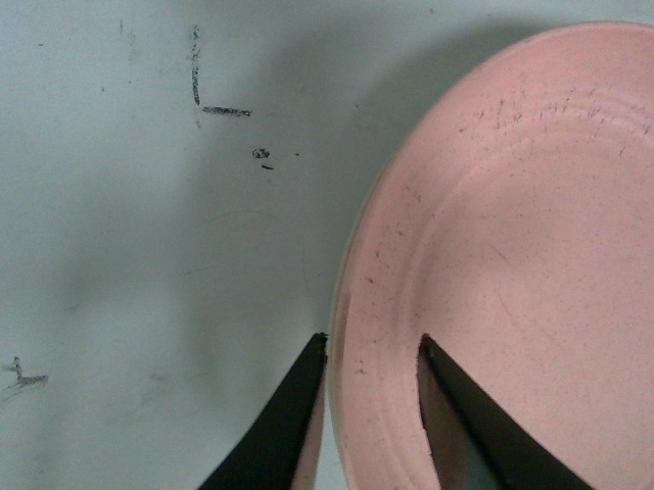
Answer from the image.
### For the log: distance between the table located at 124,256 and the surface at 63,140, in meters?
About 0.043 meters

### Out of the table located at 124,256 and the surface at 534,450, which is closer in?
The surface at 534,450

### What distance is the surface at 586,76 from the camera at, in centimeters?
About 15.6 centimeters

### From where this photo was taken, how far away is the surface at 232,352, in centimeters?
About 14.3 centimeters

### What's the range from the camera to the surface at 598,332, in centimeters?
About 16.9 centimeters

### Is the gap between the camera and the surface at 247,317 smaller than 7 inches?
Yes

